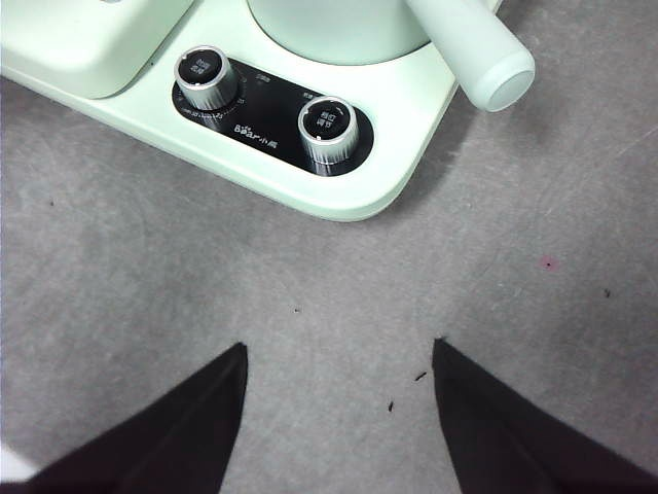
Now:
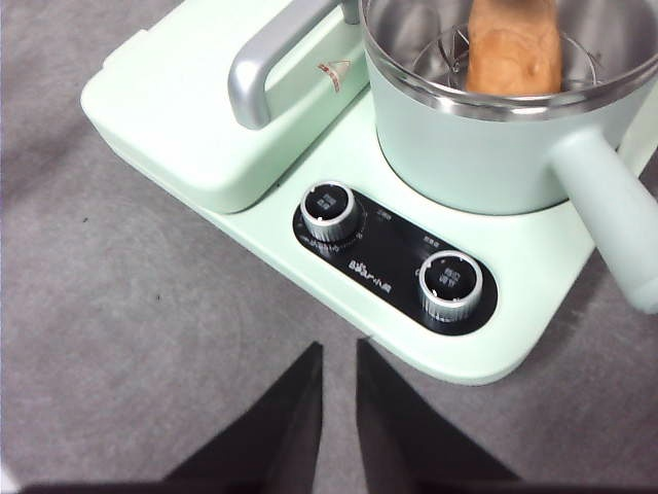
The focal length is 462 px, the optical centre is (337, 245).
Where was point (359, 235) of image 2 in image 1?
[240, 100]
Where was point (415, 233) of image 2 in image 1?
[294, 90]
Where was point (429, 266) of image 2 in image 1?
[306, 112]
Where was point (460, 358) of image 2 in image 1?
[344, 193]
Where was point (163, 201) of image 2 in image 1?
[40, 109]
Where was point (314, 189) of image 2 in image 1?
[186, 57]
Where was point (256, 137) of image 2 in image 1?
[116, 9]
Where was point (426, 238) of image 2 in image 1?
[305, 94]
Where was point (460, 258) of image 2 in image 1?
[333, 101]
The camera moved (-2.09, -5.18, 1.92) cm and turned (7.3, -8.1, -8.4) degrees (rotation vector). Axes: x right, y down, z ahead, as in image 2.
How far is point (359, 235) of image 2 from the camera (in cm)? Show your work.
Same point in image 1: (240, 100)
Lens distortion: small
Corrected for the turn = (240, 100) rotated by (-7.3, 8.1, 8.4) degrees = (325, 157)
Shift in y = 157 - 235 = -78 px
Pixels from centre = 157 - 245 = -88 px
Depth = (focal length · move down - pixels from centre · move ahead) / shift = (462 · (-5.18) - (-88) · 1.92) / (-78) = (-2393.16 - (-168.96)) / (-78) = -2224.2 / (-78) = 28.5 cm
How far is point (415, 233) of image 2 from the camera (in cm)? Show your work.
Same point in image 1: (294, 90)
Lens distortion: small
Corrected for the turn = (294, 90) rotated by (-7.3, 8.1, 8.4) degrees = (378, 153)
Shift in y = 153 - 233 = -80 px
Pixels from centre = 153 - 245 = -92 px
Depth = (focal length · move down - pixels from centre · move ahead) / shift = (462 · (-5.18) - (-92) · 1.92) / (-80) = (-2393.16 - (-176.64)) / (-80) = -2216.52 / (-80) = 27.7 cm
